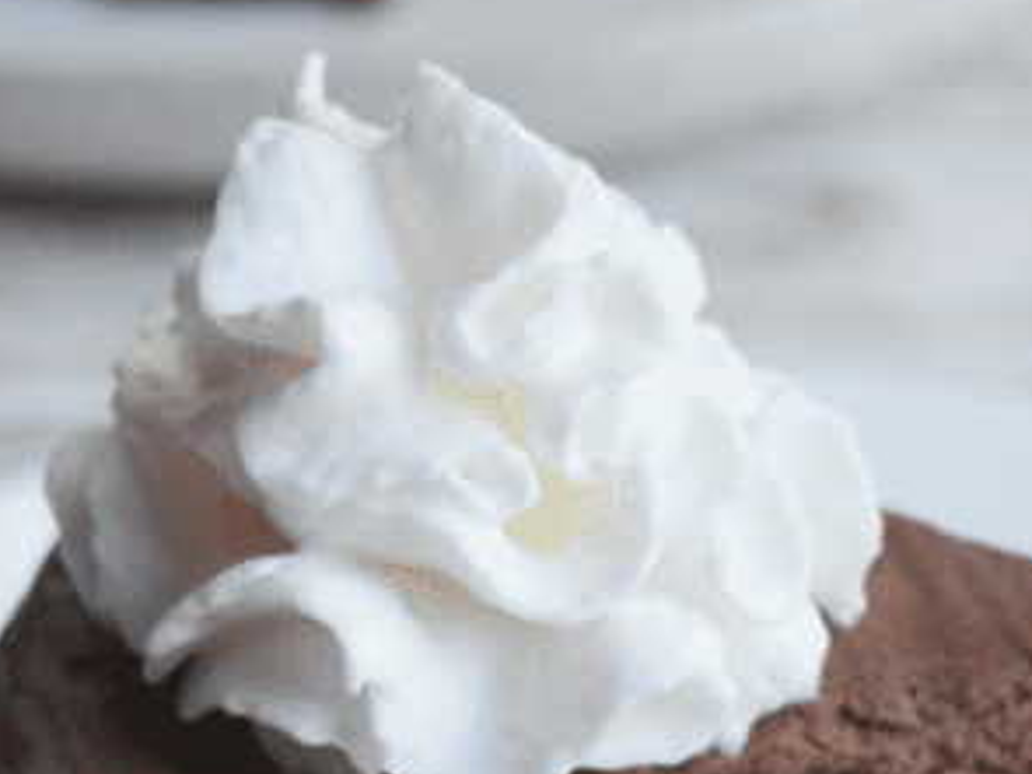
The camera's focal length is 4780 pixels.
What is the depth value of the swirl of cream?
35.7 centimeters
